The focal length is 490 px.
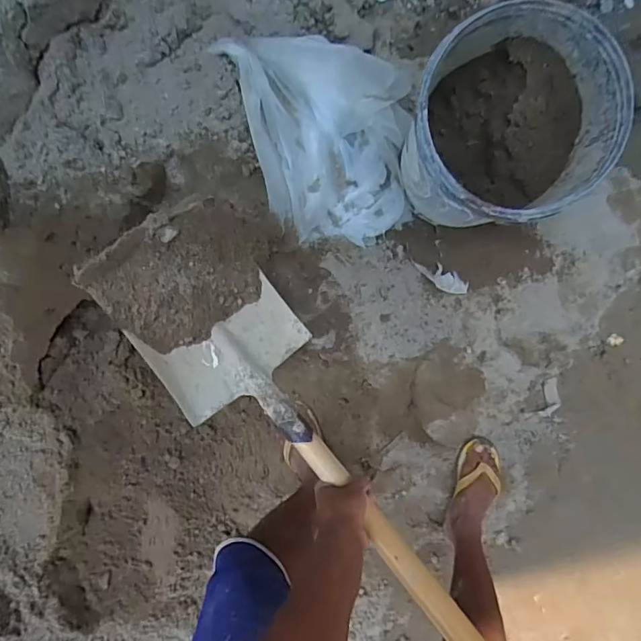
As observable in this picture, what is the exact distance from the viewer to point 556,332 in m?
1.090

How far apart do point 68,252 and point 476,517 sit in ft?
3.234

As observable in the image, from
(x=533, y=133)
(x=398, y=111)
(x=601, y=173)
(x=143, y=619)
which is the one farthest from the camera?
(x=143, y=619)

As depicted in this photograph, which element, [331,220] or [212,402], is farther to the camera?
[331,220]

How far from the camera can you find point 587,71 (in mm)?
772

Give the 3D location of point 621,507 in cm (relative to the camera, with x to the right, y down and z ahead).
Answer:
(68.3, 42.4, 111.0)

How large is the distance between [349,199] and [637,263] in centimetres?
63.8

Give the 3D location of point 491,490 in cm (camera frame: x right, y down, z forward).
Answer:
(39.1, 38.7, 111.9)

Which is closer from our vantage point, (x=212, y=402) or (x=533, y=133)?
(x=212, y=402)

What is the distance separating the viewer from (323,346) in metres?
1.034

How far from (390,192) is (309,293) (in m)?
0.279

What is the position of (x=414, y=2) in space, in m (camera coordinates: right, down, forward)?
(0.201, -0.676, 1.041)

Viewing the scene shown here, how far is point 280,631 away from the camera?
42.8 cm

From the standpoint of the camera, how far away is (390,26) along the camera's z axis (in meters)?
1.050

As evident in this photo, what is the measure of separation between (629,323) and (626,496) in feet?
1.282

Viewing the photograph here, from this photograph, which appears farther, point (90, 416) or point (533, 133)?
point (90, 416)

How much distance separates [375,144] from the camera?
40.04 inches

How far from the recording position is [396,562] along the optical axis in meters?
0.613

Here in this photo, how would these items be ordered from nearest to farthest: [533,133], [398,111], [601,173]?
[601,173]
[533,133]
[398,111]

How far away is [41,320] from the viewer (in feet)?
3.085

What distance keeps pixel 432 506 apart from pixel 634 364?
556 millimetres

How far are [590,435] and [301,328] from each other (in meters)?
0.765

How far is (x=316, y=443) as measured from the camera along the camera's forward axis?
2.255ft
